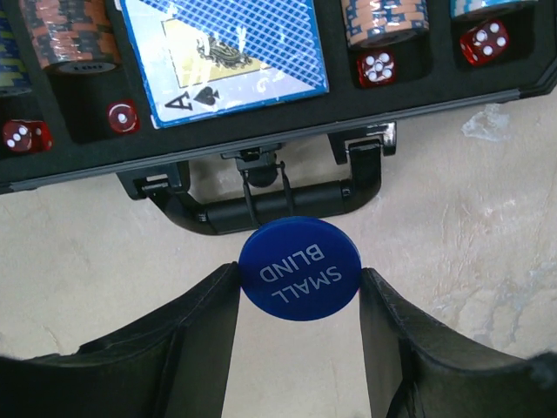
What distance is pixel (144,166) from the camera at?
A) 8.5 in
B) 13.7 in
A)
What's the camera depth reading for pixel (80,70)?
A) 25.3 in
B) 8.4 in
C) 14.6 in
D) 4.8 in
B)
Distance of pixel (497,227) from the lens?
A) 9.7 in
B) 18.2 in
A)
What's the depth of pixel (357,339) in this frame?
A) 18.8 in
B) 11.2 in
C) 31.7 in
B)
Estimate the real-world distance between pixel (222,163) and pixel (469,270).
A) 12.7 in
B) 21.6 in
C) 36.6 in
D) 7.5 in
D)
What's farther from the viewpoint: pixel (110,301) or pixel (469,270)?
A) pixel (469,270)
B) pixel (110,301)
B)
